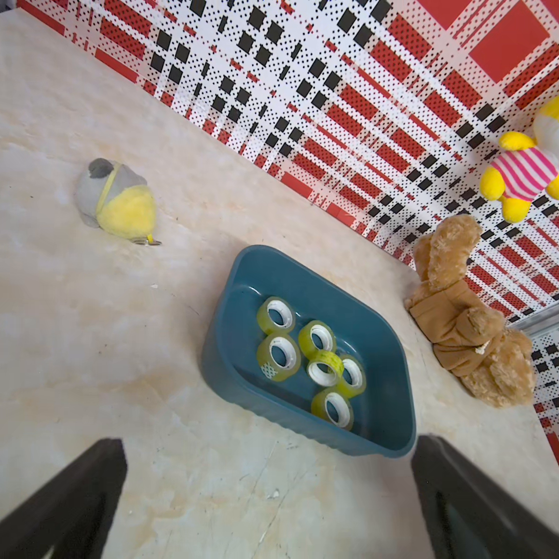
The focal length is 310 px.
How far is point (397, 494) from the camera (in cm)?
36.3
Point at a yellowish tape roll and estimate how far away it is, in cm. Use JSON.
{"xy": [320, 404], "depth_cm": 35.1}
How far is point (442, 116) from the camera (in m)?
0.522
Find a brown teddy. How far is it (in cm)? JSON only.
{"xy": [482, 350], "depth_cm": 48.9}
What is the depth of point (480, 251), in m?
0.700
